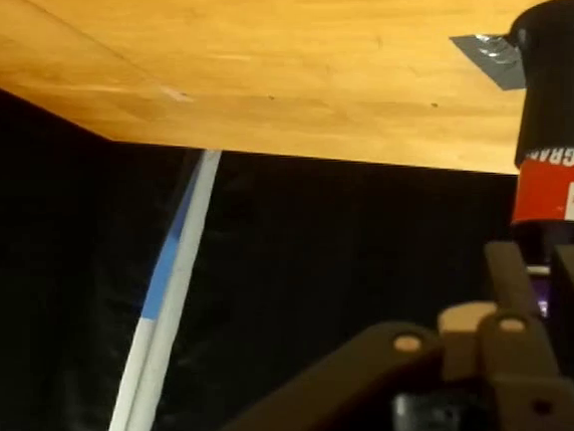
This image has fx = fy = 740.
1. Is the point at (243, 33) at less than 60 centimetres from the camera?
yes
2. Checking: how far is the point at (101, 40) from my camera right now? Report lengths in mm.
~548 millimetres
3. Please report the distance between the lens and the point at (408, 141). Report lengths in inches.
~23.3 inches
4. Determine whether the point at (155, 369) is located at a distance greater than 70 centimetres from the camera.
yes
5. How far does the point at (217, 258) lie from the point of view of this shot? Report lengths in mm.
~917 millimetres
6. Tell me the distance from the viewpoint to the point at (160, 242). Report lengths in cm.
~91.9 centimetres
